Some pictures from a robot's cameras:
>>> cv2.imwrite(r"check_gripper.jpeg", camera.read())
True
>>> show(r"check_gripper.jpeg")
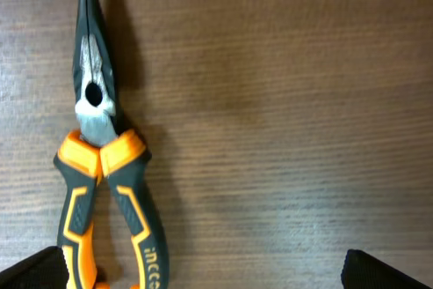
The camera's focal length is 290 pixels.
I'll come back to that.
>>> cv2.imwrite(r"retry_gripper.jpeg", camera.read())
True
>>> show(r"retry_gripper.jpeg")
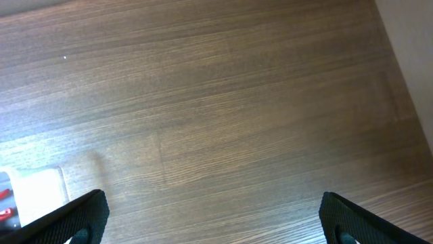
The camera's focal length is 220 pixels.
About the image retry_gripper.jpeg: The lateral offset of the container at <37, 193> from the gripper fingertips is 0.303 metres left.
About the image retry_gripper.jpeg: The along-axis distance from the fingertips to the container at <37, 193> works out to 0.212 metres.
